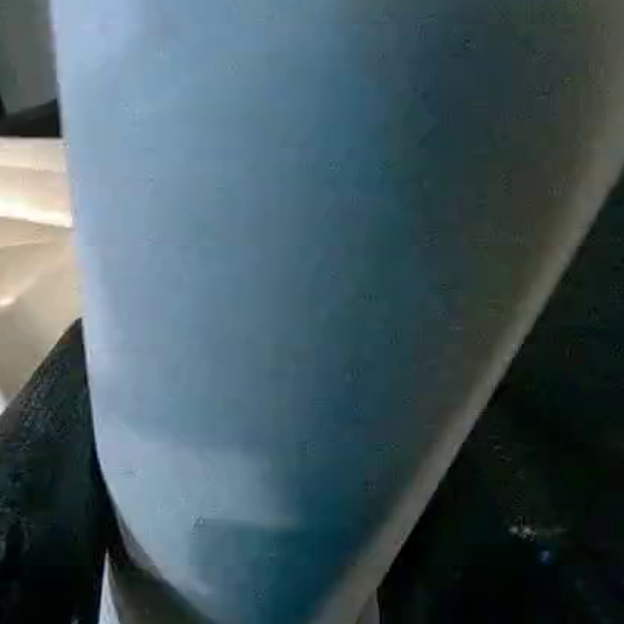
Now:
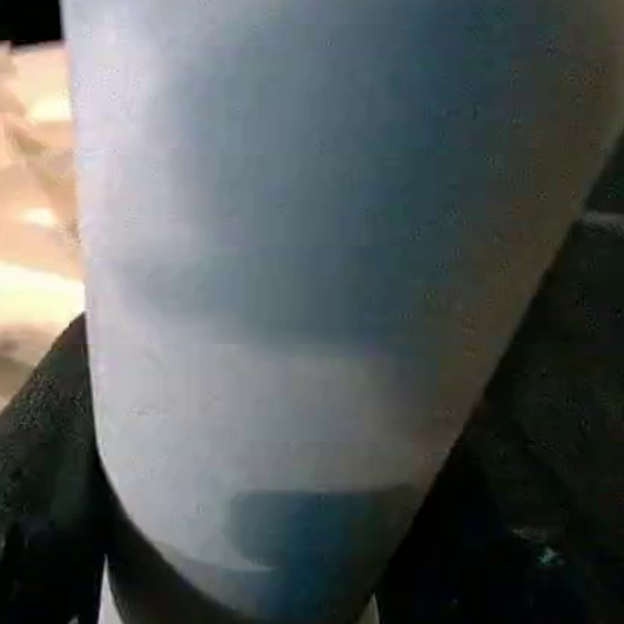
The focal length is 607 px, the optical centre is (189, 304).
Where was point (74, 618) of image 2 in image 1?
on the gripper
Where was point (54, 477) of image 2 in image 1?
on the gripper
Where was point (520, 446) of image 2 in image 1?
on the gripper
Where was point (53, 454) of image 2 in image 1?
on the gripper
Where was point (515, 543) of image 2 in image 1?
on the gripper
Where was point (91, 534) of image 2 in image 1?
on the gripper
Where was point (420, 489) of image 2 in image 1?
on the gripper
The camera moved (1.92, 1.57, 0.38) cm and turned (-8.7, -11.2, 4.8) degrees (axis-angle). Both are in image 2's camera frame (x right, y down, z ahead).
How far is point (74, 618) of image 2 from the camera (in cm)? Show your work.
In image 1: it moves with the camera, so can't triangulate
Depth ~ 6.7 cm
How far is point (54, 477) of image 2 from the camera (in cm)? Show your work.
In image 1: it moves with the camera, so can't triangulate
Depth ~ 6.7 cm
